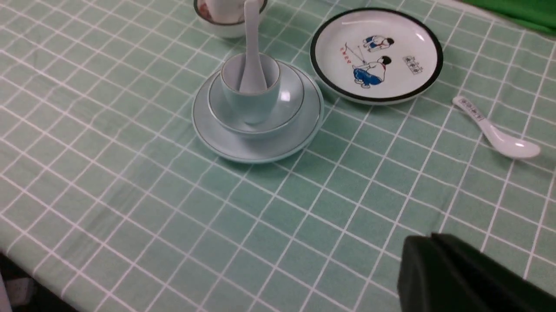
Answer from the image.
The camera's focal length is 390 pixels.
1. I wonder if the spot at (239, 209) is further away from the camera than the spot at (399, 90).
no
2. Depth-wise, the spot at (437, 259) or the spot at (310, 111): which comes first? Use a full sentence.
Weighing the spot at (437, 259) against the spot at (310, 111) for camera distance, the nearer is the spot at (437, 259).
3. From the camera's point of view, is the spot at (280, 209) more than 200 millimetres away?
yes
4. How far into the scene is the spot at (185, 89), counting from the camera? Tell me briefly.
The spot at (185, 89) is at a depth of 592 millimetres.
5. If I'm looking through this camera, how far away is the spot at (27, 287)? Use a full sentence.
Along the camera's viewing axis, the spot at (27, 287) is 452 millimetres out.
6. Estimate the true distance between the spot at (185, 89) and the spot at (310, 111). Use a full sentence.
The distance of the spot at (185, 89) from the spot at (310, 111) is about 196 millimetres.
